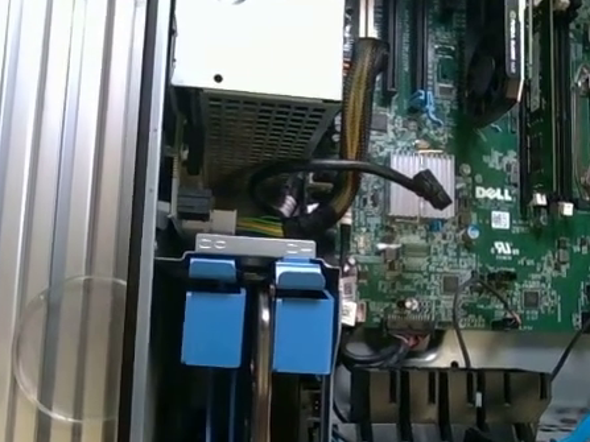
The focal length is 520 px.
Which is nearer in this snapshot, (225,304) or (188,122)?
(225,304)

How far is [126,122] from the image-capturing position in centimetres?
35.3

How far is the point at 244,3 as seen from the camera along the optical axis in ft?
0.64

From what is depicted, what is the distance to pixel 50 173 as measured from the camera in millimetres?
340

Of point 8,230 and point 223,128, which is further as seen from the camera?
point 8,230

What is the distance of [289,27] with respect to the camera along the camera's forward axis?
0.20 m

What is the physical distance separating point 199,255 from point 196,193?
0.101 ft

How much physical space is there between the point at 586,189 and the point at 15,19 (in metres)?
0.41

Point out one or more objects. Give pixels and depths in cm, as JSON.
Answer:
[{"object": "disk", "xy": [305, 327], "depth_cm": 17.8}]

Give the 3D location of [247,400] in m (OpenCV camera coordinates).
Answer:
(-0.018, 0.069, 0.194)

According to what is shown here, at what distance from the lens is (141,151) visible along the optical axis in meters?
0.17

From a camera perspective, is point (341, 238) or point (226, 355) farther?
point (341, 238)

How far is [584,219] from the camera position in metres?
0.36

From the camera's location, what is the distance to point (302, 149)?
0.25m

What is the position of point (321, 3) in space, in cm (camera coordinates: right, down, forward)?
(1.0, -8.1, 20.0)

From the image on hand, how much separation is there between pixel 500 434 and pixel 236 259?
0.549 feet

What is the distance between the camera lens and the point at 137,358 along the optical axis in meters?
0.16
